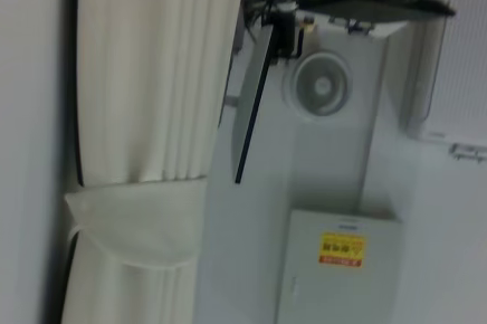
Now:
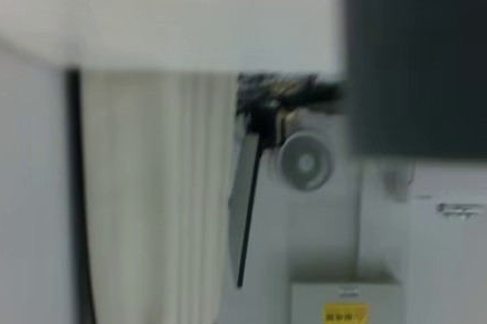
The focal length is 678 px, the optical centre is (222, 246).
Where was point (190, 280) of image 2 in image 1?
[183, 114]
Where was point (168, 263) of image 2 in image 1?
[161, 88]
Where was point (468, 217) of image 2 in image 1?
[480, 162]
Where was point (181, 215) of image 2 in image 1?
[180, 38]
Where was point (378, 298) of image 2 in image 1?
[376, 235]
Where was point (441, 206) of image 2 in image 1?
[454, 146]
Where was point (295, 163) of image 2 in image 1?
[310, 85]
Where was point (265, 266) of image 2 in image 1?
[267, 190]
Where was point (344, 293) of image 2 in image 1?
[343, 225]
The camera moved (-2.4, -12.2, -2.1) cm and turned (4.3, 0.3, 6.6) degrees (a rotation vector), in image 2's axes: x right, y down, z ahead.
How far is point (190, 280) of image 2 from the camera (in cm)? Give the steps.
Match in image 1: (183, 114)
Lens distortion: small
Without the rotation = (183, 114) rotated by (-4.3, -0.3, -6.6) degrees = (168, 171)
Shift in y = 171 - 280 = -109 px
Pixels from centre = 171 - 246 = -75 px
Depth = (focal length * move down - pixels from centre * move ahead) / shift = (678 * (-12.2) - (-75) * (-2.1)) / (-109) = (-8271.6 - 157.5) / (-109) = -8429.1 / (-109) = 77.3 cm
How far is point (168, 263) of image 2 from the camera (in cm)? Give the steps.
Match in image 1: (161, 88)
Lens distortion: small
Without the rotation = (161, 88) rotated by (-4.3, -0.3, -6.6) degrees = (144, 149)
Shift in y = 149 - 263 = -114 px
Pixels from centre = 149 - 246 = -97 px
Depth = (focal length * move down - pixels from centre * move ahead) / shift = (678 * (-12.2) - (-97) * (-2.1)) / (-114) = (-8271.6 - 203.7) / (-114) = -8475.3 / (-114) = 74.3 cm
